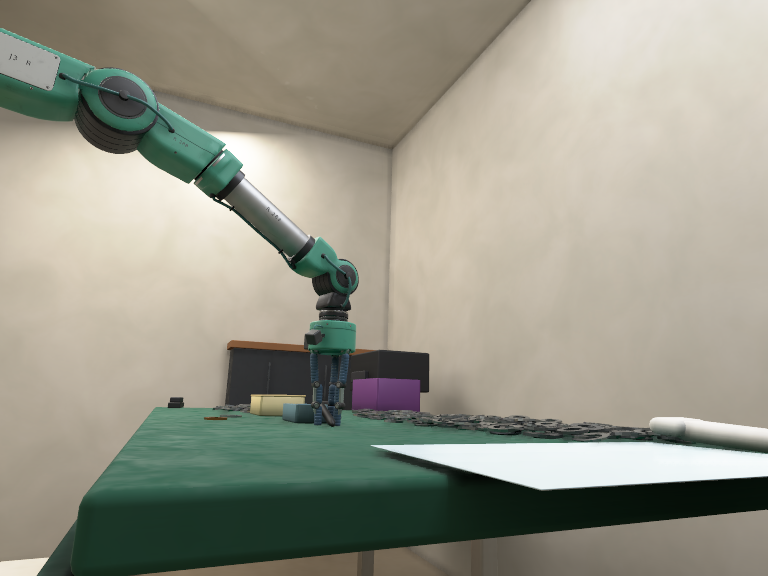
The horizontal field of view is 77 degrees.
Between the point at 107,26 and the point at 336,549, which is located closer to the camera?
the point at 336,549

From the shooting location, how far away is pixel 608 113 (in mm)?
1700

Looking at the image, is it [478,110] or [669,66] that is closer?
[669,66]

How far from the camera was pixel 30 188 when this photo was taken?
8.399 ft

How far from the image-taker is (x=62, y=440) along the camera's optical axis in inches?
94.62

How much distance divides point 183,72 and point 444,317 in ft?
6.645

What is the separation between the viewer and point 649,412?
1.425m

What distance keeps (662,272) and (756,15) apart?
71.0 cm

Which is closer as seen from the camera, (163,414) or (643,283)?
(163,414)

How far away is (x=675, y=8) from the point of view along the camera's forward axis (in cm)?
150.1

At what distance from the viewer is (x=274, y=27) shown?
7.865ft

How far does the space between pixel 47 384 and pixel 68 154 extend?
4.090 feet

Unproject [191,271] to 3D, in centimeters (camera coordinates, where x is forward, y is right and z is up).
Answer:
(280.6, -111.9, 9.6)

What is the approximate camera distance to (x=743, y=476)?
0.365 m

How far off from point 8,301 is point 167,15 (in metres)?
1.624

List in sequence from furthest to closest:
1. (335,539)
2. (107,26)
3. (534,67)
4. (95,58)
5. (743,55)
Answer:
(95,58)
(107,26)
(534,67)
(743,55)
(335,539)

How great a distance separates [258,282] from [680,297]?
2.255 meters

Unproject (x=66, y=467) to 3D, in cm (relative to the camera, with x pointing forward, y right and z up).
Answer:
(238.9, -157.1, -88.8)

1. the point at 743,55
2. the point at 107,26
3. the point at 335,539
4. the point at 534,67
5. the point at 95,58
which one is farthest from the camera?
the point at 95,58

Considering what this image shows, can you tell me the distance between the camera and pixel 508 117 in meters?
2.250

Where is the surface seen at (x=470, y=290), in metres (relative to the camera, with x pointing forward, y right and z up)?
(2.376, 0.426, -0.012)

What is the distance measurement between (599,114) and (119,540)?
6.209 feet

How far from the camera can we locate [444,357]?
2.529 meters
